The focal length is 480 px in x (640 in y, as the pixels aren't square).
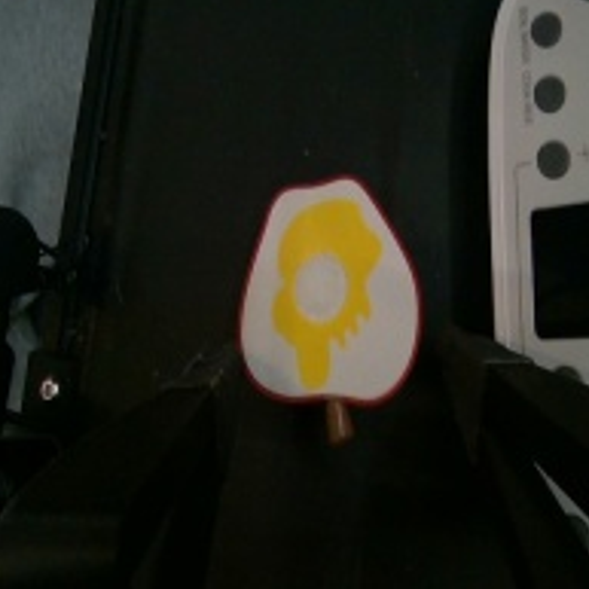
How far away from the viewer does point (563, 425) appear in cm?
8.4

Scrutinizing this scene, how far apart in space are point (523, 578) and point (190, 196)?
0.157 metres

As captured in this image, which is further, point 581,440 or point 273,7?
point 273,7

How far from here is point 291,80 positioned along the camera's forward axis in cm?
19.8

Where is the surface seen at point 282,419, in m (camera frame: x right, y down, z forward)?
(-0.004, 0.034, 0.177)

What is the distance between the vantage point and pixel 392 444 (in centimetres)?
16.7

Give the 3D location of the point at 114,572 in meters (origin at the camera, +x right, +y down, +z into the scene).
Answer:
(-0.026, 0.030, 0.071)

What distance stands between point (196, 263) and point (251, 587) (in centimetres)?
9.5

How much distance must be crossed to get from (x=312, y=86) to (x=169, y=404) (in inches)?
4.96

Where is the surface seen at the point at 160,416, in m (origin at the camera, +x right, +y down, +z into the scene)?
(-0.028, 0.019, 0.100)

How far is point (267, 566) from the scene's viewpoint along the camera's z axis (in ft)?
0.562

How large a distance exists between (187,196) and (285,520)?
105mm

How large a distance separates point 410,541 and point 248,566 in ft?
0.191

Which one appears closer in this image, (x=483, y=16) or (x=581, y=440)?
(x=581, y=440)

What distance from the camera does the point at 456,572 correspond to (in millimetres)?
157

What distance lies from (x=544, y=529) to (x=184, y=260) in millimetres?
147

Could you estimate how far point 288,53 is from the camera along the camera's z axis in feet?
0.657

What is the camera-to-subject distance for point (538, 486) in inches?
4.33

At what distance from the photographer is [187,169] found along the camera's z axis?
0.204 meters

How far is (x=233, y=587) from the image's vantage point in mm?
174

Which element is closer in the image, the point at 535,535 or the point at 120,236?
the point at 535,535
